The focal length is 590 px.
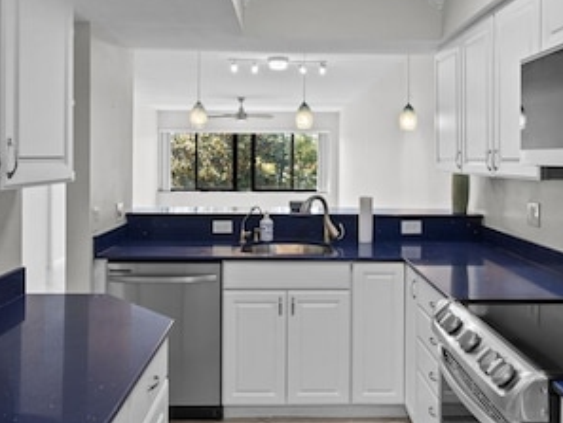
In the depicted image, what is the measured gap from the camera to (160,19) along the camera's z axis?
3.03 meters

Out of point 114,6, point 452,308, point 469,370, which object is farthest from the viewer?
point 114,6

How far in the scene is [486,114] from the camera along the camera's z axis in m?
2.74

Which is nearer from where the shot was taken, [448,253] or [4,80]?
[4,80]

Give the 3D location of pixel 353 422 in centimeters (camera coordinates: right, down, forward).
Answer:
(40, 116, 335)

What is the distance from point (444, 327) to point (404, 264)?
3.51 ft

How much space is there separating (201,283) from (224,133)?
8.43 m

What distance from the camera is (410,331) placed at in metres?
3.16

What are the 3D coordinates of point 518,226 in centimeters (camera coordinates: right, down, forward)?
(130, 8, 322)

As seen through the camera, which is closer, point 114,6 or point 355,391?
point 114,6

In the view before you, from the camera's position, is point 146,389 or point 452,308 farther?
point 452,308

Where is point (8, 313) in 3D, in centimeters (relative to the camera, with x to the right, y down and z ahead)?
(-92, 34, 205)

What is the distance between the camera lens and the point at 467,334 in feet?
6.44

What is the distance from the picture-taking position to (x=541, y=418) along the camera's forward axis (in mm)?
1503

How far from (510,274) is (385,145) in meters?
4.66

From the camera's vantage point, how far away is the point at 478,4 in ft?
8.96

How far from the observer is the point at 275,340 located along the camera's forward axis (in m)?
3.33

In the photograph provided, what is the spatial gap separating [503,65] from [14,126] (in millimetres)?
1985

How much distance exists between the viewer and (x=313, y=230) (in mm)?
3885

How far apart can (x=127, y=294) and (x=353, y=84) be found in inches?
204

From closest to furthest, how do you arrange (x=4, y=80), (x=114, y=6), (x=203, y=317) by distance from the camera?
(x=4, y=80) → (x=114, y=6) → (x=203, y=317)

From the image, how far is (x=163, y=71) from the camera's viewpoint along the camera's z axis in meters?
6.59

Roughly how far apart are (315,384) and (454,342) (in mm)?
1467
